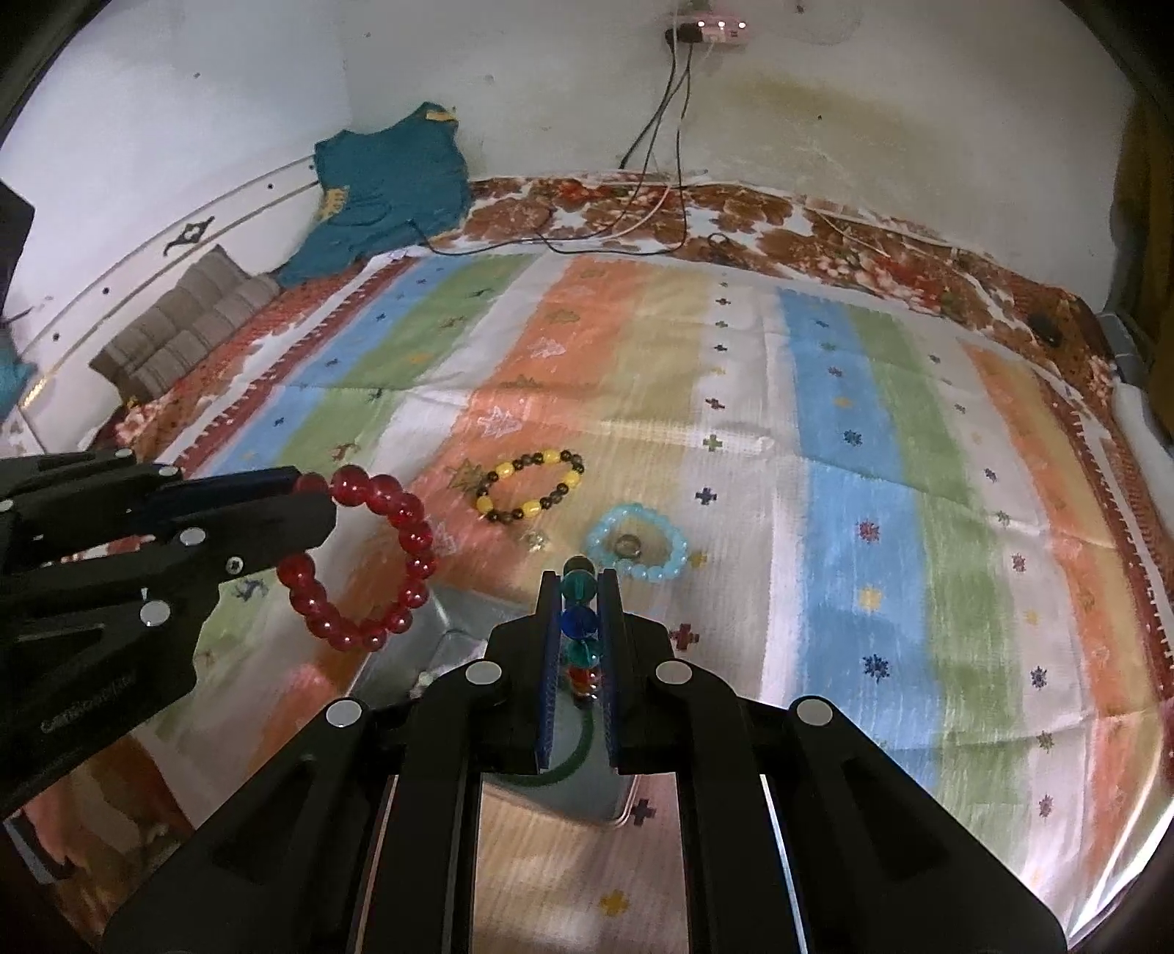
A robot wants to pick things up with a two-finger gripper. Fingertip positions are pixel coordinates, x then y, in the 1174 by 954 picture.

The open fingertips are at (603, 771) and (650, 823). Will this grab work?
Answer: Yes

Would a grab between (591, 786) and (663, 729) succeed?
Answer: No

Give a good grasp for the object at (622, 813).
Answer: [[588, 783], [635, 834]]

